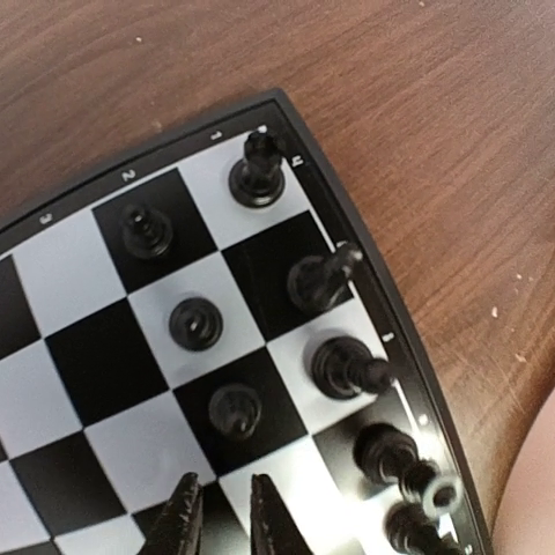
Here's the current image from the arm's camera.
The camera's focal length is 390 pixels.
Operator: How far in front of the tool tip does the black pawn sit along the gripper's axis, ignoring sideways offset? Tell me briefly.
Robot: The black pawn is 0.9 in ahead.
Operator: Estimate the left/right move needed to align the gripper with the black pawn. Tell me briefly.
Robot: 0.1 in right, more or less.
Operator: How far is the black pawn displaced vertically from the end effector's aim, in the end effector frame? Tell me briefly.
Robot: The black pawn is 0.4 in up.
